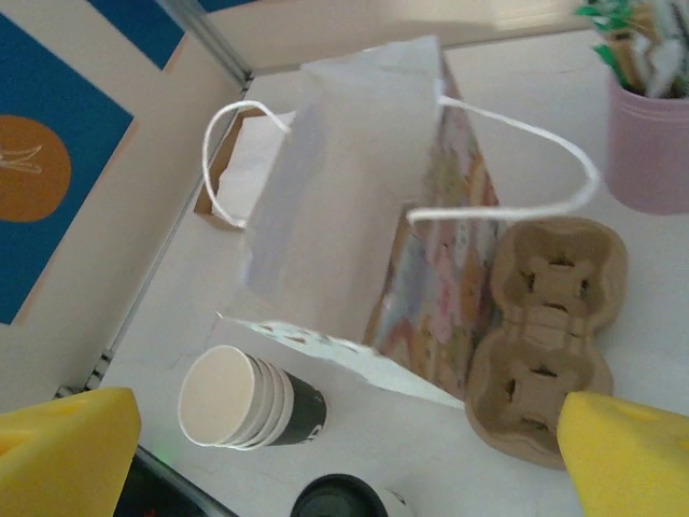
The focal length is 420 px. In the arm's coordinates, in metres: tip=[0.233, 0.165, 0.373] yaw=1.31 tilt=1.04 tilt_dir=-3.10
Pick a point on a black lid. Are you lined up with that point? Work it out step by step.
Black lid: pixel (338, 494)
Where the gripper would land, going straight down: (528, 468)
Offset right in the image ≈ -0.130 m
Offset up in the image ≈ -0.022 m
Image right, in the arm's axes = (cos(yaw), sin(yaw)) = (cos(1.31), sin(1.31)) = (0.258, 0.966)
Image up, in the arm's axes = (-sin(yaw), cos(yaw)) = (-0.966, 0.258)
Move = offset right × image right + offset up × image up = -0.130 × (0.258, 0.966) + (-0.022) × (-0.966, 0.258) = (-0.012, -0.131) m
New position = tip + move = (0.233, 0.165) + (-0.012, -0.131) = (0.221, 0.034) m
Distance to move = √((-0.012)² + (-0.131)²) = 0.132 m
Lined up (within 0.02 m)? 0.132 ≥ 0.02, so no
